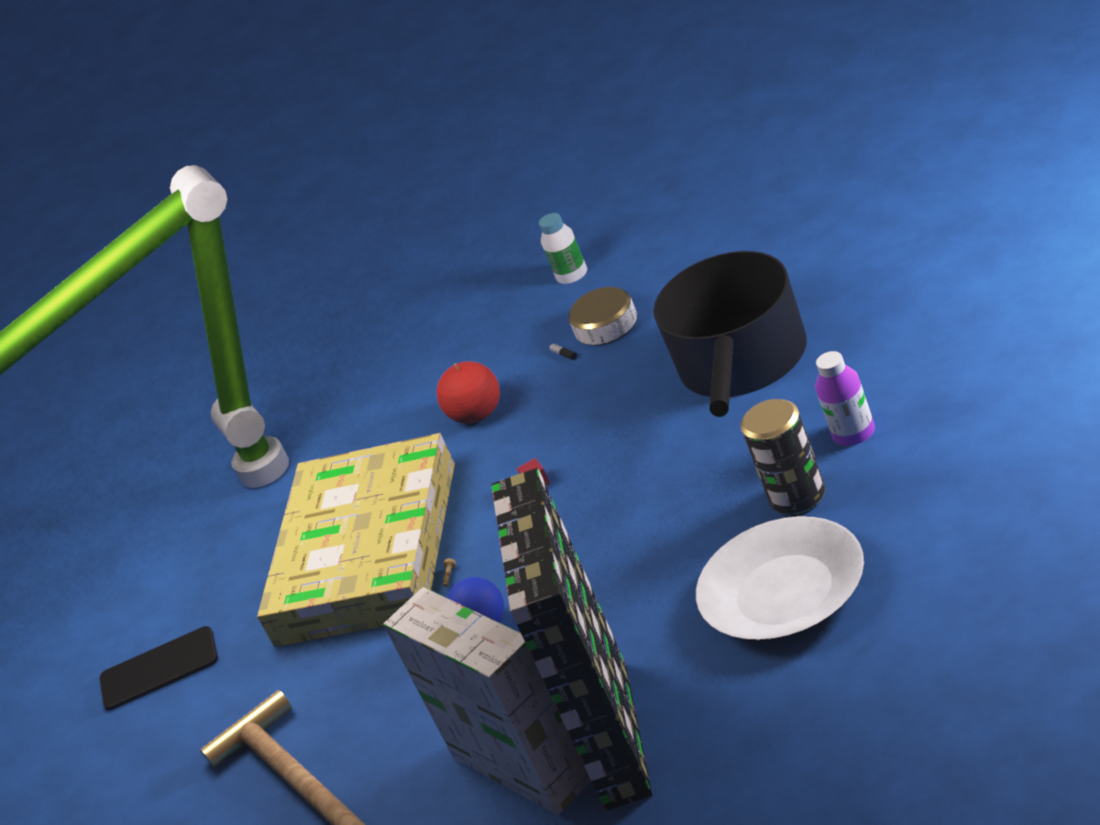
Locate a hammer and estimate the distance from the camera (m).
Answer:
[277, 757], 2.624 m

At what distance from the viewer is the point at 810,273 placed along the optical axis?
303.5 centimetres

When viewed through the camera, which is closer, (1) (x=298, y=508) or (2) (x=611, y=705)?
(2) (x=611, y=705)

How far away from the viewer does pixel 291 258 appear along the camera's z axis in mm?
3506

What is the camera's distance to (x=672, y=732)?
2485 mm

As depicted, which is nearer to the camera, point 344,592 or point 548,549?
point 548,549

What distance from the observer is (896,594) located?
99.67 inches

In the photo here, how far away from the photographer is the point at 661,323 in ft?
9.613

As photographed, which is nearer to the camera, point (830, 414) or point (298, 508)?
point (830, 414)

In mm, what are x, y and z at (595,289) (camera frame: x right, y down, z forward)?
(60, -164, 3174)

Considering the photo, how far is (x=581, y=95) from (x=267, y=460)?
85.8cm

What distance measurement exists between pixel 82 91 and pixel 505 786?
2.098 m

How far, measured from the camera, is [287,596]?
110.09 inches

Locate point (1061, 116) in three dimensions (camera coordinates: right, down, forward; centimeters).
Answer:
(66.7, -38.5, 311.7)

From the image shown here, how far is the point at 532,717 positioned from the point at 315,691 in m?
0.425

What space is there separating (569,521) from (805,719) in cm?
48.2

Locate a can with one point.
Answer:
(602,315)

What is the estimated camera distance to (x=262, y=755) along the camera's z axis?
2.644 metres

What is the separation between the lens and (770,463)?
263.9 centimetres
